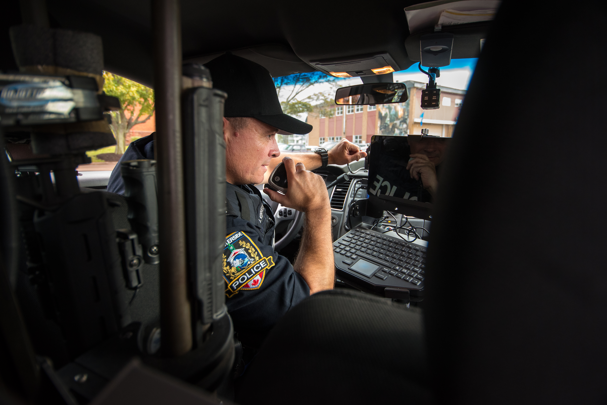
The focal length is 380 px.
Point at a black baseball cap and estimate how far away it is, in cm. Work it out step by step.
Pixel: (252, 93)
Opposite edges: (213, 59), (305, 133)
Size in the image = sqrt((305 - 213)**2 + (133 - 59)**2) = 118 px
Actual size ~ 29.5 cm
Depth = focal length * actual size / size in the image = 380 * 29.5 / 118 = 95.0 cm
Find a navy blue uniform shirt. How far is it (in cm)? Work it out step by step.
Pixel: (244, 257)
Opposite edges: (151, 135), (286, 311)
Size in the image = sqrt((286 - 151)**2 + (311 - 135)**2) = 222 px
Actual size ~ 48.2 cm
Depth = focal length * actual size / size in the image = 380 * 48.2 / 222 = 82.5 cm
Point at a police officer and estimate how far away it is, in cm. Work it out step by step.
Pixel: (250, 211)
Opposite edges: (241, 58), (277, 320)
Size in the image = sqrt((277 - 241)**2 + (320 - 58)**2) = 264 px
Actual size ~ 66.1 cm
Depth = focal length * actual size / size in the image = 380 * 66.1 / 264 = 95.1 cm
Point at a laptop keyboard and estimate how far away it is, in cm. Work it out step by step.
Pixel: (383, 256)
Opposite edges: (333, 245), (424, 271)
Size in the image = sqrt((424 - 333)**2 + (271 - 245)**2) = 95 px
Actual size ~ 24.7 cm
Depth = focal length * actual size / size in the image = 380 * 24.7 / 95 = 98.8 cm
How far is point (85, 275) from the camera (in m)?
0.47
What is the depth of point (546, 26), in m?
0.33
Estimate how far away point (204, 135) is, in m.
0.40
